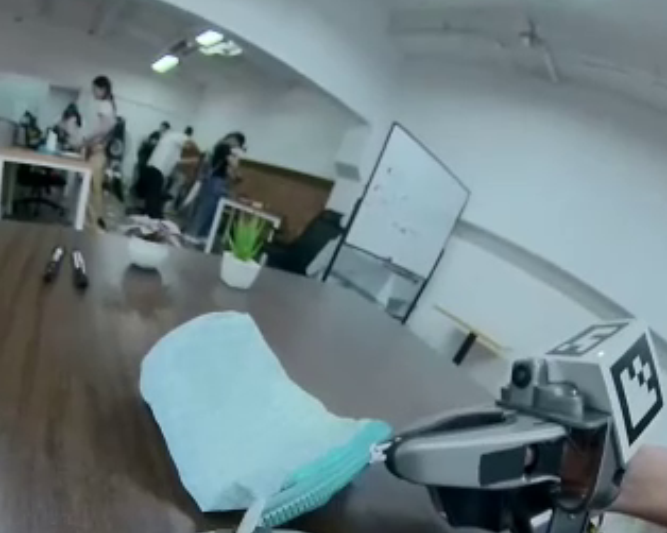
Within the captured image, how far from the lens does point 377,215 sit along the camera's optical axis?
2.51 meters

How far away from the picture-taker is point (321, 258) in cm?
352.6

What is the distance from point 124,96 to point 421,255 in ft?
18.37

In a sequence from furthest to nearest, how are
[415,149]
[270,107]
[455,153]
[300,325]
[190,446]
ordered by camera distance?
[270,107], [455,153], [415,149], [300,325], [190,446]

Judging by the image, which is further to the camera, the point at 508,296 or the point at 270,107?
the point at 270,107

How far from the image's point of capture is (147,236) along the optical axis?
42.7 cm

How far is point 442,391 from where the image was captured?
536 mm

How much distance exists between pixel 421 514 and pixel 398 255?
8.777 ft

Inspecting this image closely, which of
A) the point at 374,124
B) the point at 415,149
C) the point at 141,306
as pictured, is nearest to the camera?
the point at 141,306

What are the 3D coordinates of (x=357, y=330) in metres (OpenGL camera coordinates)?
(0.050, -0.121, -0.635)

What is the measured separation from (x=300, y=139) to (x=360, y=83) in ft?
4.88

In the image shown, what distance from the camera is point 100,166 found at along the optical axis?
2642 mm

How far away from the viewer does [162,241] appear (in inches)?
17.38

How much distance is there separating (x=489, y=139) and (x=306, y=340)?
337.0 cm

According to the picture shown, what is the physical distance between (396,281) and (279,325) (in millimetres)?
2664

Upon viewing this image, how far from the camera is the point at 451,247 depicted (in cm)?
327.8

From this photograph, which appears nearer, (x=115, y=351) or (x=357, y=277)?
(x=115, y=351)

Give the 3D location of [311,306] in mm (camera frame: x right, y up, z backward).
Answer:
(-42, -77, -636)

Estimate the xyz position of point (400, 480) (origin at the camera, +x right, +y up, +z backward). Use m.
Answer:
(0.069, -0.179, -0.246)

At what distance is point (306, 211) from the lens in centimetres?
455.0

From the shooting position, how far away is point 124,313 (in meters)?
0.29

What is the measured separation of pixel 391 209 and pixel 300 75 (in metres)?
1.67

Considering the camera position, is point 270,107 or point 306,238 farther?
point 270,107
